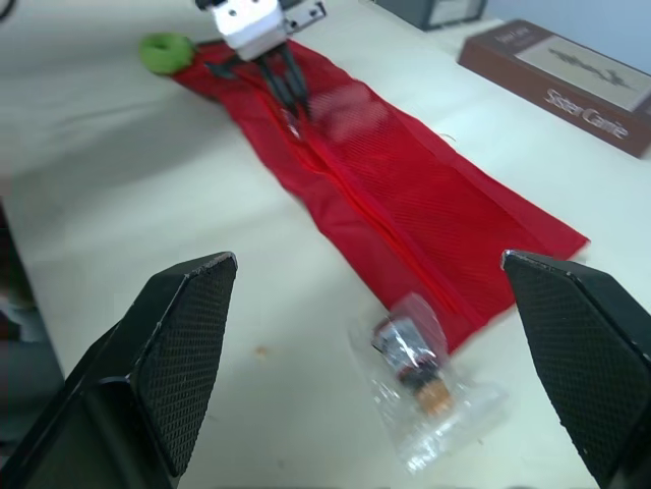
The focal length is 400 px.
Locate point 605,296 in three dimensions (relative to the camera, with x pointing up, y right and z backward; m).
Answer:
(-0.009, 0.048, -0.069)

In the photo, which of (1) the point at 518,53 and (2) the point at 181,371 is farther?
(1) the point at 518,53

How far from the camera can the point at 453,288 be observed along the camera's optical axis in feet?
0.978

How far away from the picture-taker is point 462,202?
362 mm

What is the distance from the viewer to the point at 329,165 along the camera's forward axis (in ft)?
1.218

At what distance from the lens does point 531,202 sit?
382 millimetres

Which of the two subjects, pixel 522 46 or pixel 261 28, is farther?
pixel 522 46

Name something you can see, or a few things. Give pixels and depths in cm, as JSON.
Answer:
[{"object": "green roll", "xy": [160, 48], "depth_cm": 45.5}]

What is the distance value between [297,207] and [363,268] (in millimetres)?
83

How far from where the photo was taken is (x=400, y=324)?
26.4 centimetres

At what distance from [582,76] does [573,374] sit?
0.567 metres

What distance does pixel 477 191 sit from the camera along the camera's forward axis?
1.220 ft

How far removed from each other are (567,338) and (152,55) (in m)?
0.496

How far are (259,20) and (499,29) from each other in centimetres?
42.1

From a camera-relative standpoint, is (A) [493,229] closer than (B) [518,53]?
Yes

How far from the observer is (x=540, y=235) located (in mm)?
345

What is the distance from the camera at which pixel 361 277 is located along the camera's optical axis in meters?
0.305

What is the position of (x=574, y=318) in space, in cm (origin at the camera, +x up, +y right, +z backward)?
(-1.4, 4.5, -7.2)
